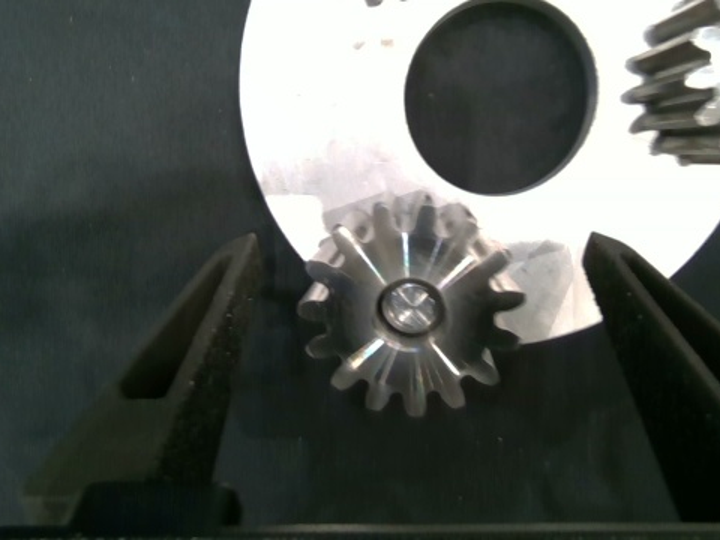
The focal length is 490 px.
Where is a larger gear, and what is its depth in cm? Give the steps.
Position in the image: (407, 318)
Opposite edges: (394, 394), (432, 202)
Size in pixels = √((432 - 394)² + (394 - 202)²) = 196 px
Actual size ≈ 4.4 cm
Distance = focal length · actual size / size in pixels = 490 · 4.4 / 196 = 11.0 cm
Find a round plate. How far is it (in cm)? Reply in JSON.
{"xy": [339, 137], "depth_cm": 12.7}
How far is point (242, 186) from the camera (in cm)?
14.1
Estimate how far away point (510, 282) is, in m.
0.108
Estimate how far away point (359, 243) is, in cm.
10.8
